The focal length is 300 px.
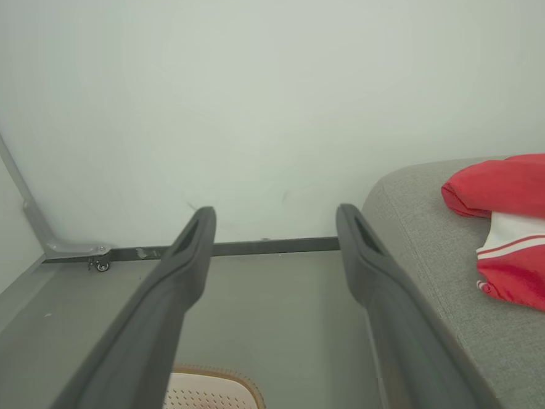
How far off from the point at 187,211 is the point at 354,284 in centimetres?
81.2

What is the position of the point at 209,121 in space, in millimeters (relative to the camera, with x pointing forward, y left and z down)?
(751, 153, -200)

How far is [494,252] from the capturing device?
11.16 inches

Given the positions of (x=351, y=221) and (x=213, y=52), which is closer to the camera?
(x=351, y=221)

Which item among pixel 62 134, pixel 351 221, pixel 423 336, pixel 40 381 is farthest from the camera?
pixel 62 134

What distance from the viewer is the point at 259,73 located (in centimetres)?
69.2

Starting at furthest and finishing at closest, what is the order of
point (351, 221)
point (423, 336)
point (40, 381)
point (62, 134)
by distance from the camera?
point (62, 134) → point (40, 381) → point (351, 221) → point (423, 336)

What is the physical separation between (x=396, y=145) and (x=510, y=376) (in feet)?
1.959

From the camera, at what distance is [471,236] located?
334mm

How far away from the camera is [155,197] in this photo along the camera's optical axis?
0.862 meters

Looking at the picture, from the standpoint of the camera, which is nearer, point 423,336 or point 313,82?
point 423,336

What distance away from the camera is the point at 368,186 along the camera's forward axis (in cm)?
79.1

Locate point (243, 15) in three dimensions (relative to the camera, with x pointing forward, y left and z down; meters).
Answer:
(0.643, 0.060, -0.382)

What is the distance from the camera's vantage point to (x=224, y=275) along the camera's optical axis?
0.861 m

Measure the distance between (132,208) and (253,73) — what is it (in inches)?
20.09

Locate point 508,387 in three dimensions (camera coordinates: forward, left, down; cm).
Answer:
(21.1, -17.2, 13.2)

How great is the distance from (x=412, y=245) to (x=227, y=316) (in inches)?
20.04

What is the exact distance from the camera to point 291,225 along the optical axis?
868mm

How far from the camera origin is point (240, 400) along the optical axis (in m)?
0.460

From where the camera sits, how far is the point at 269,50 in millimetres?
669

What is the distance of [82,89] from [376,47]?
2.224 feet

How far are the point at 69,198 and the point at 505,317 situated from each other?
3.356 ft

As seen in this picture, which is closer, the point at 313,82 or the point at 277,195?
the point at 313,82
